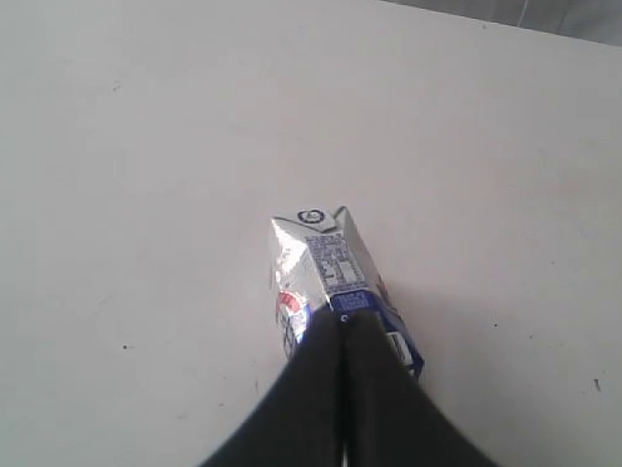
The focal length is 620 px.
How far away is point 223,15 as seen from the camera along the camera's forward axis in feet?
2.021

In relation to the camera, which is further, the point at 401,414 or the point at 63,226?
the point at 63,226

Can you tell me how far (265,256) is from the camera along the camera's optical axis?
0.355m

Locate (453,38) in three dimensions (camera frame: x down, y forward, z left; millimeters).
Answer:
(-207, 640, -151)

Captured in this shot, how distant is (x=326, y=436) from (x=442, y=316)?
26.8cm

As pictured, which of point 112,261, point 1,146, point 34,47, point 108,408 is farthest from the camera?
point 34,47

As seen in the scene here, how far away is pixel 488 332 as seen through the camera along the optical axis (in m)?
0.330

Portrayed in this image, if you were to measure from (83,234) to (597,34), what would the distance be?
66.3cm

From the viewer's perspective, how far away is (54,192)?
1.241ft

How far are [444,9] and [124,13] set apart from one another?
39.7cm

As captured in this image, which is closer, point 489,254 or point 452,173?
point 489,254

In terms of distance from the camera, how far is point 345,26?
0.629 metres

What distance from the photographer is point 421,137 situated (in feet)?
1.564

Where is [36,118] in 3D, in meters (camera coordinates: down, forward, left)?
(-0.080, 0.437, 0.191)

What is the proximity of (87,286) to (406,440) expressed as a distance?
0.279 m

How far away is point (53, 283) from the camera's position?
0.324 meters

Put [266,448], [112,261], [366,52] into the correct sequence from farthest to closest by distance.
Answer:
[366,52] → [112,261] → [266,448]

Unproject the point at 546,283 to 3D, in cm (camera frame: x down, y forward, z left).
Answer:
(2.9, 36.5, -13.9)

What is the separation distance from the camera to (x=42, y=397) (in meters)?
0.276

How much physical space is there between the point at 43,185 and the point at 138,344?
141mm

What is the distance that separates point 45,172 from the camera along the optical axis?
0.392 m

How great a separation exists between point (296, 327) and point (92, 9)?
45.6 centimetres
